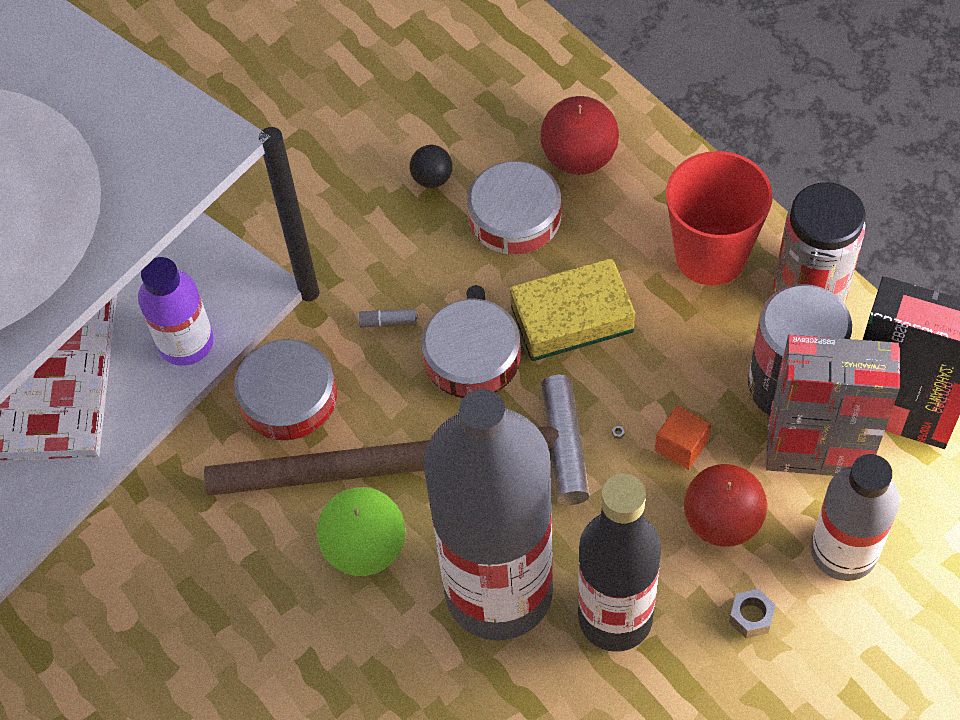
Please report the distance between the lens and the bottle at column 174, row 313. Roughly 1.41 metres from the viewpoint.
which one closer to camera, the sponge at column 572, row 309 or point column 496, row 456? Point column 496, row 456 is nearer.
how far away is the can at column 471, row 347 from the camera in this shot 1.45 metres.
